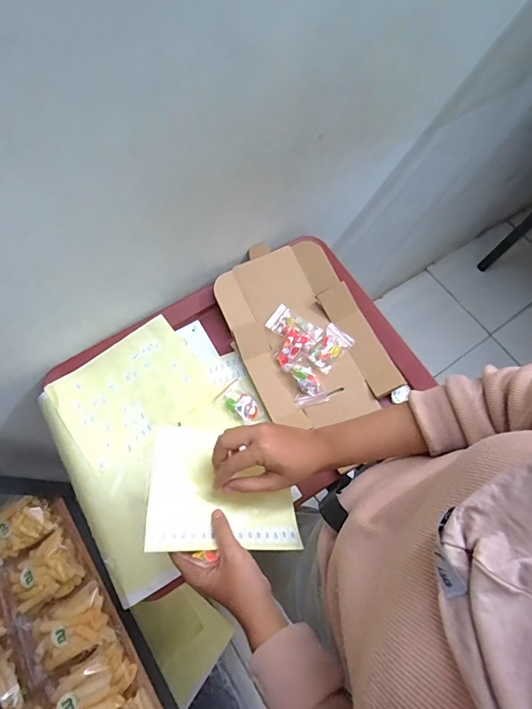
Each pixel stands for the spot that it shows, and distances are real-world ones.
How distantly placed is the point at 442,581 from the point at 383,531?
105mm

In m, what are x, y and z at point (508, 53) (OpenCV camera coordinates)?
(0.499, -0.620, 0.805)

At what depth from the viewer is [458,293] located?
1464 mm

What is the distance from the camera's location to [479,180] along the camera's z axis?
1.260 m

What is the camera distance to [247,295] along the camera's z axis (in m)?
0.649

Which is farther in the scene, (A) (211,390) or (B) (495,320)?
(B) (495,320)

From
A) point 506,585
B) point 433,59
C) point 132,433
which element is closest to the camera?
point 506,585

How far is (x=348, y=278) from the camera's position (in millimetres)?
657

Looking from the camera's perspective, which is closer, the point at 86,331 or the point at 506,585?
the point at 506,585

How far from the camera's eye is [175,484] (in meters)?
0.430

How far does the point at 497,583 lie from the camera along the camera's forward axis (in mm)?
182

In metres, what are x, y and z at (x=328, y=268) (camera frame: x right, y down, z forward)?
(0.106, -0.144, 0.658)

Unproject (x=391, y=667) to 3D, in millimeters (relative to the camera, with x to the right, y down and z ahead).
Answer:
(64, 160, 200)

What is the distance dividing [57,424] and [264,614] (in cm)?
40.5

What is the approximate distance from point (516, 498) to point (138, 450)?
0.499m

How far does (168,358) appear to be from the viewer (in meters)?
0.629

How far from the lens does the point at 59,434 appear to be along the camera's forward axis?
1.906 ft

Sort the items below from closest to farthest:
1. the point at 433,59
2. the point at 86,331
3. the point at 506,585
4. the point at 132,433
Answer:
the point at 506,585 < the point at 132,433 < the point at 86,331 < the point at 433,59

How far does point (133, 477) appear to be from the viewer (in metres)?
0.568

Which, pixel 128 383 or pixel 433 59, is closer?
pixel 128 383

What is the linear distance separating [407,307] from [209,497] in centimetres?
124.9

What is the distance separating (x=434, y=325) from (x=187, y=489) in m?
1.293

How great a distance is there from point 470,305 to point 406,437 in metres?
1.258
